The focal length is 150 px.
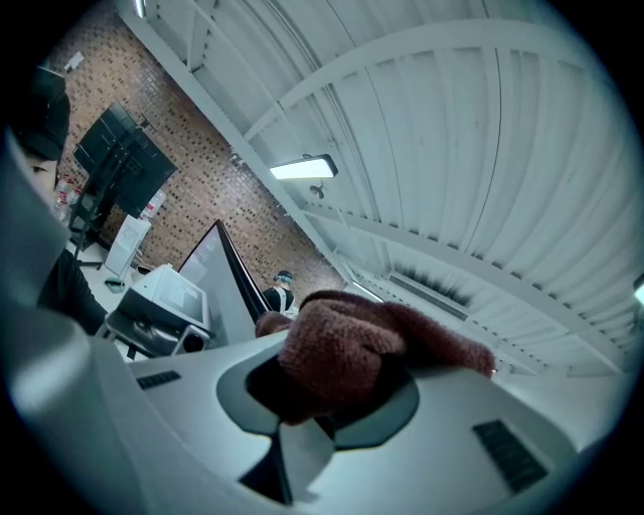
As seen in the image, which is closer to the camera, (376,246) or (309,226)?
(376,246)

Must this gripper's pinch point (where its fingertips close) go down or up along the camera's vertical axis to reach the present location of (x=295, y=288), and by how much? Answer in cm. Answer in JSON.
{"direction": "down", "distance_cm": 79.6}

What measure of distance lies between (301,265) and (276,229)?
1124 millimetres

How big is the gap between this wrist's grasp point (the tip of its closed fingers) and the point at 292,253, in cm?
328.3

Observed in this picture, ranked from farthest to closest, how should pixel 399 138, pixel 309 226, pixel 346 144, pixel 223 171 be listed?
pixel 309 226, pixel 223 171, pixel 346 144, pixel 399 138

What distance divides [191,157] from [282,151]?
4.362ft

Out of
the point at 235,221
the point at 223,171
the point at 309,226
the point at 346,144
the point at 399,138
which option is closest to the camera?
the point at 399,138

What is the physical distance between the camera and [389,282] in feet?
7.975

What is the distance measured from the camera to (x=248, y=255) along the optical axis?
8.903ft

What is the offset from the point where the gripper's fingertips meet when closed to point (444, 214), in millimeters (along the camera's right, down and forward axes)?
(1104, -402, 982)

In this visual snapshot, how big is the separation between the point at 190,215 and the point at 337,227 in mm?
2602

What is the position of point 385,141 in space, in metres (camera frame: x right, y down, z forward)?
(0.512, -0.863, 0.948)

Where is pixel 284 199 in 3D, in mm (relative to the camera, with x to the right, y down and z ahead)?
(-640, -1027, 2721)

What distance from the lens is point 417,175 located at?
1005 mm

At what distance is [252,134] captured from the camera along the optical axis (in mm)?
1749

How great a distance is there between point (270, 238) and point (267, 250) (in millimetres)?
251

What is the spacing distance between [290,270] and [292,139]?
2.598 meters

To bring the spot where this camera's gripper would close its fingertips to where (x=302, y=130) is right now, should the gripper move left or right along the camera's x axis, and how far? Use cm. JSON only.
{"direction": "left", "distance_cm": 16.8}

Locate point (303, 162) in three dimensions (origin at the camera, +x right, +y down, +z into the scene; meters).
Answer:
(-0.131, -0.797, 1.199)

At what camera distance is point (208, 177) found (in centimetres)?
182.9

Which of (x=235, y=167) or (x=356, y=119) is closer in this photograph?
(x=356, y=119)

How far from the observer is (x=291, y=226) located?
306.5 centimetres

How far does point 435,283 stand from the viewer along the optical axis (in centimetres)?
204.9

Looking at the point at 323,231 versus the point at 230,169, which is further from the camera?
the point at 323,231

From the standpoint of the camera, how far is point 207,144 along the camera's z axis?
1.609m

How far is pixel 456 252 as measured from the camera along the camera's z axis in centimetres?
122.6

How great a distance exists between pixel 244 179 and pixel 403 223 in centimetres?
239.4
